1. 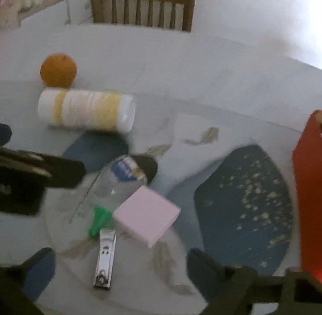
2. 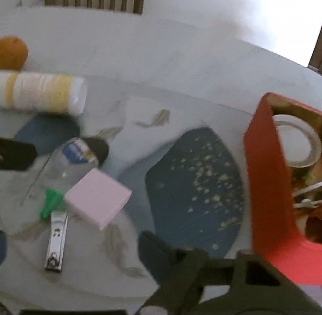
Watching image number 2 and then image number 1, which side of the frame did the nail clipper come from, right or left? left
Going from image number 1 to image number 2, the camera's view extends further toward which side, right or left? right
